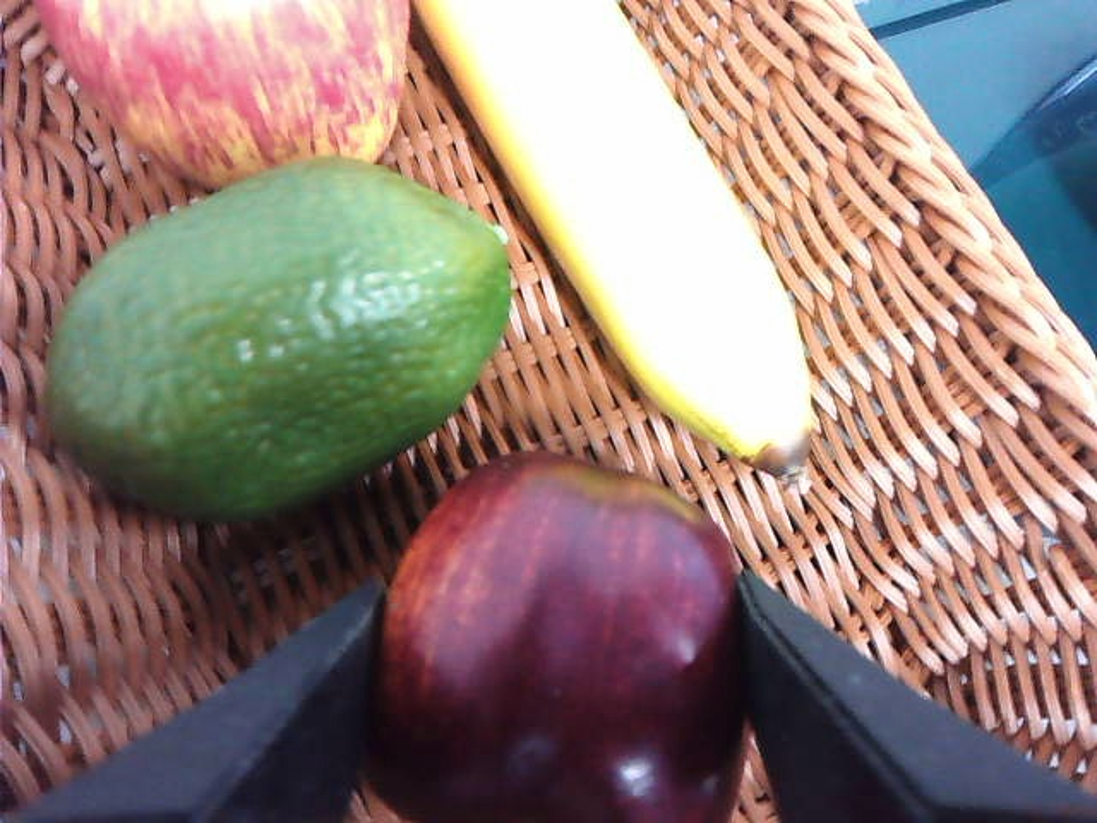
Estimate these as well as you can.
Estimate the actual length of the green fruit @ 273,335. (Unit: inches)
I'd guess 3.3 inches.
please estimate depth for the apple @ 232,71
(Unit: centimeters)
That's 13.8 centimeters.
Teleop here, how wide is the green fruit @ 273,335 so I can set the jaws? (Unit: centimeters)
5.5 centimeters
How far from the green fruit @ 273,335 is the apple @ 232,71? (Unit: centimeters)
Close to 5.1 centimeters.
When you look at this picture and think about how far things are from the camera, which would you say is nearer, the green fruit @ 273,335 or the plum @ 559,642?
The plum.
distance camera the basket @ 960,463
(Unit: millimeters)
Somewhere near 155 millimeters.
